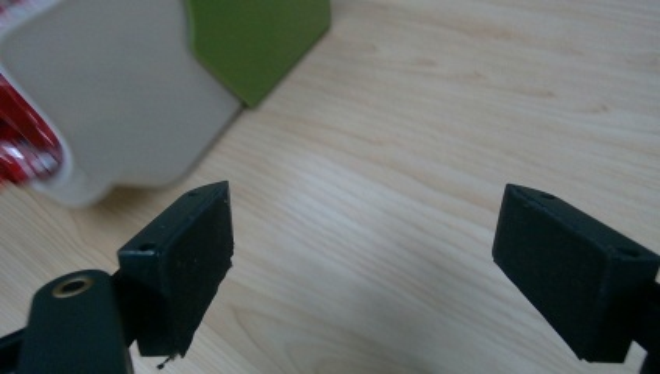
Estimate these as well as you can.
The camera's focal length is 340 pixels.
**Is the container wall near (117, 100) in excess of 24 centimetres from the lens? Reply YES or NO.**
NO.

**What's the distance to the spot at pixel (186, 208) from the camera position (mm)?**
77 millimetres.

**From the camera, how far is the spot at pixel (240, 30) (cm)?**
20.1 centimetres.

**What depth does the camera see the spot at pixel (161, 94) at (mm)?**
171 millimetres.

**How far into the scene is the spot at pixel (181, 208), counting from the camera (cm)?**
7.8 centimetres.

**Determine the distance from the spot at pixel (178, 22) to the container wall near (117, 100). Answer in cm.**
4.9 centimetres.

